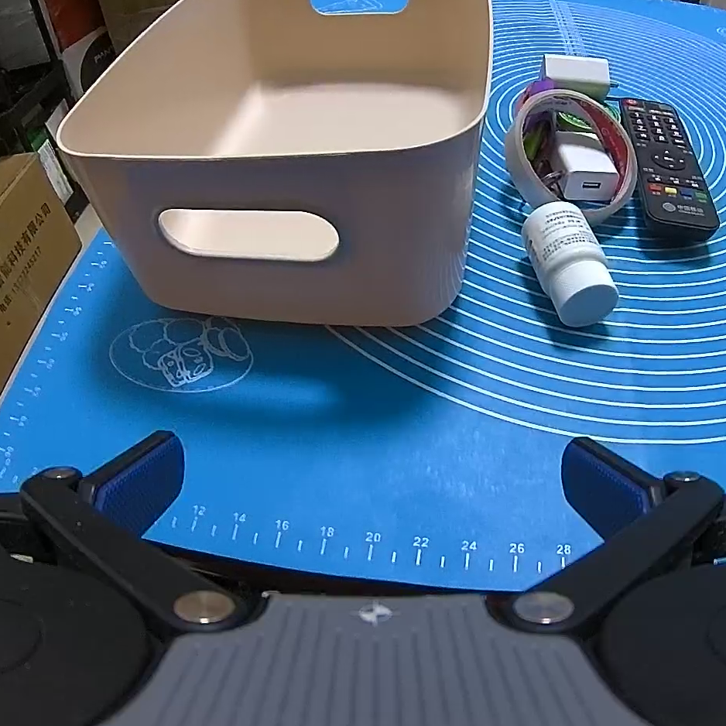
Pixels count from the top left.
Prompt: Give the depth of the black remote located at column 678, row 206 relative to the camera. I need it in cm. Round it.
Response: Its depth is about 31 cm.

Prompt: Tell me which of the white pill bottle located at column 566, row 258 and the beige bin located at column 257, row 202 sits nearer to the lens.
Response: That's the beige bin.

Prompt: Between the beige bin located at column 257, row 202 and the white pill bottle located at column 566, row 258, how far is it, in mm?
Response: Best guess: 150 mm.

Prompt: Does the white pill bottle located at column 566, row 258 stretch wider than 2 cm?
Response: Yep.

